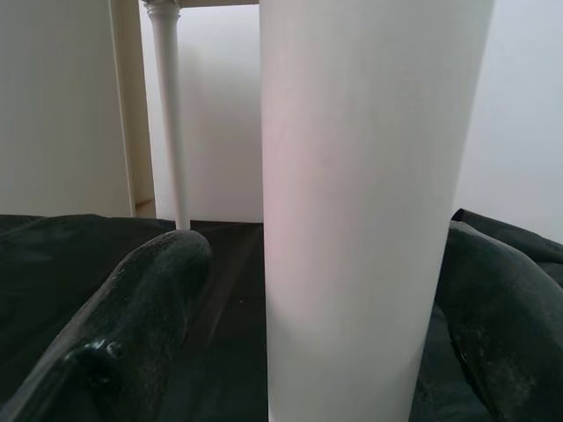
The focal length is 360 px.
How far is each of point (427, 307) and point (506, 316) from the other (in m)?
0.015

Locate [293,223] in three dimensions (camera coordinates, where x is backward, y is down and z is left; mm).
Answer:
(-67, 3, -2)

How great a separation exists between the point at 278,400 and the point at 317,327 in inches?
1.02

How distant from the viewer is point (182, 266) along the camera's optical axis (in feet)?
0.261

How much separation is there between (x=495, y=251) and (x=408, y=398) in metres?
0.041

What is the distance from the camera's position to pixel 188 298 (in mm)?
80

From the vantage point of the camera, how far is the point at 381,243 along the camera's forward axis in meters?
0.064

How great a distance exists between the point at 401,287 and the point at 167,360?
0.154 ft

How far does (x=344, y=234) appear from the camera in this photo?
0.209ft

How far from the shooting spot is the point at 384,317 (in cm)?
6.9

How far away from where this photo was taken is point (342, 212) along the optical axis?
63mm

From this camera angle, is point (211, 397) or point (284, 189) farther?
point (211, 397)

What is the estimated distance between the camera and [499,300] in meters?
0.066

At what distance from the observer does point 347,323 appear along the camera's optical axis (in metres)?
0.069

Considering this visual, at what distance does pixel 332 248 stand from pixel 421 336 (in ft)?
0.107

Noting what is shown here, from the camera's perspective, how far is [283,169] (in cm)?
6.6

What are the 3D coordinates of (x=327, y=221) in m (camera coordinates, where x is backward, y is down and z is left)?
(-0.064, 0.003, -0.008)

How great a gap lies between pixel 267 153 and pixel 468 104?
0.122ft

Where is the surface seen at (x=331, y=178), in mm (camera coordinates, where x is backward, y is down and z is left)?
(-61, -5, -8)

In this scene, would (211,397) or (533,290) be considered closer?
(533,290)
